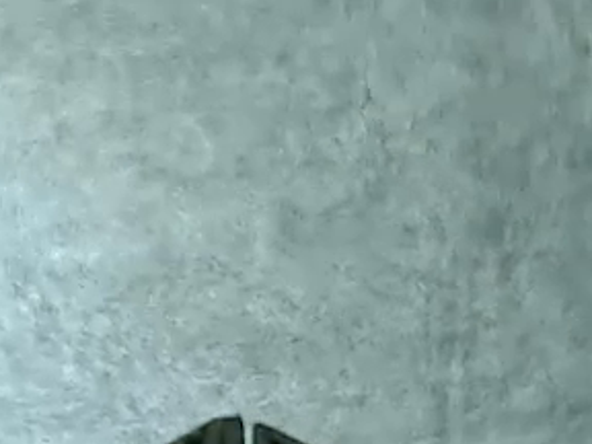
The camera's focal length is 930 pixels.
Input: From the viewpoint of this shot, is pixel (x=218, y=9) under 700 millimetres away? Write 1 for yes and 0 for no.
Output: 1
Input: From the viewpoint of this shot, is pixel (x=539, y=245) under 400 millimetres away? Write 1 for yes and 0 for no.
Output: 1
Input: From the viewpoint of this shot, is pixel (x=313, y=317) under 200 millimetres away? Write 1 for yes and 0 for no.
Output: 0
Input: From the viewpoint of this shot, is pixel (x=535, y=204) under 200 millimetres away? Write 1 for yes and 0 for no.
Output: 0
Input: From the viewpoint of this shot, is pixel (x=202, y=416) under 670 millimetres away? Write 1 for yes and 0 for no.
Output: 1
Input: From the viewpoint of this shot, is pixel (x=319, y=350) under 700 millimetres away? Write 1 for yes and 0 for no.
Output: 1
